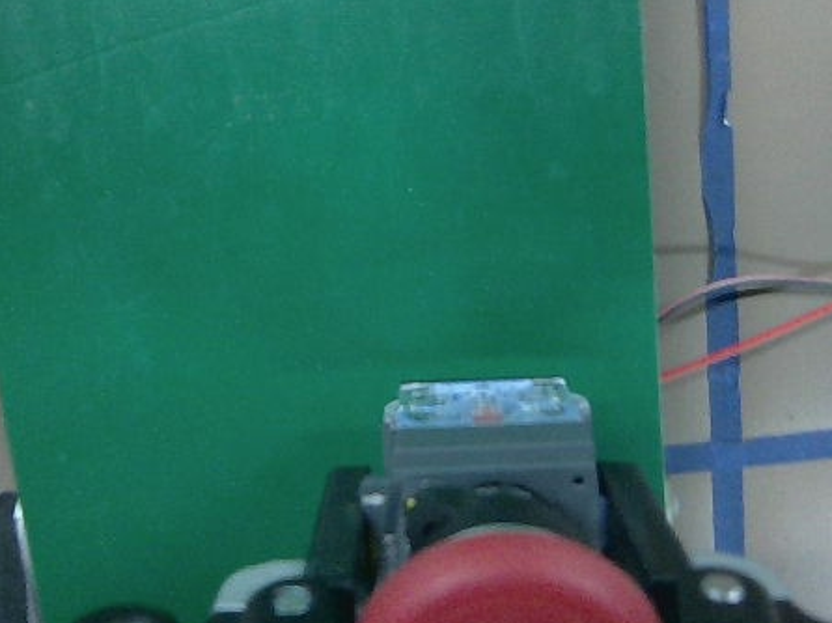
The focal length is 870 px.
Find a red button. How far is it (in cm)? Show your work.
Location: (504, 607)
Edge pixels: (377, 588), (638, 588)
Span in pixels = 638 - 377 = 261 px
True span ≈ 3.5 cm
Depth = focal length × true span / span in pixels = 870 × 3.5 / 261 = 11.7 cm
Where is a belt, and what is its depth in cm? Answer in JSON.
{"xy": [284, 129], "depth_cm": 18.8}
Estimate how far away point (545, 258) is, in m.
0.193
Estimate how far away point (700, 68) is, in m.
0.257
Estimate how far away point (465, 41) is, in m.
0.186
